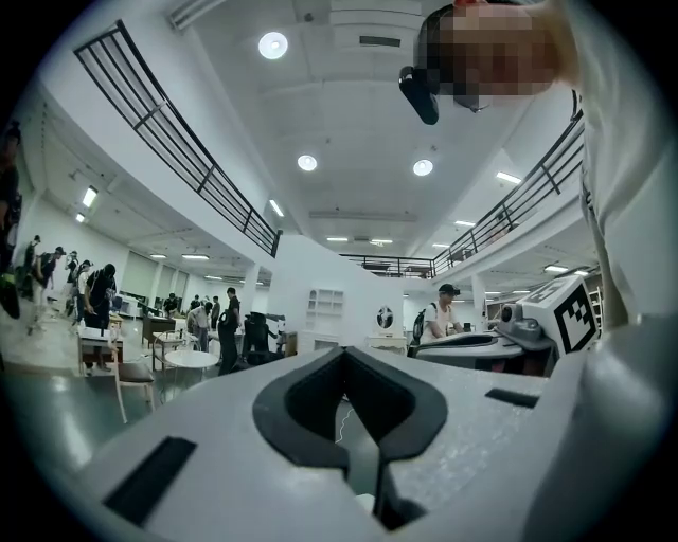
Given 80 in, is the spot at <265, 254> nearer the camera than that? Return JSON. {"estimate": false}
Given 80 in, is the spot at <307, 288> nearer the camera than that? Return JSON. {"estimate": false}
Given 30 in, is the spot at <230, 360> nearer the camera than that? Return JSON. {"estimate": false}
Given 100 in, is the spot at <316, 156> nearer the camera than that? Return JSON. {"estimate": false}
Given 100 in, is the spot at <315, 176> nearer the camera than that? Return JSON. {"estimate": false}
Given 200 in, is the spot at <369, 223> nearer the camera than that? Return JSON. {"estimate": false}
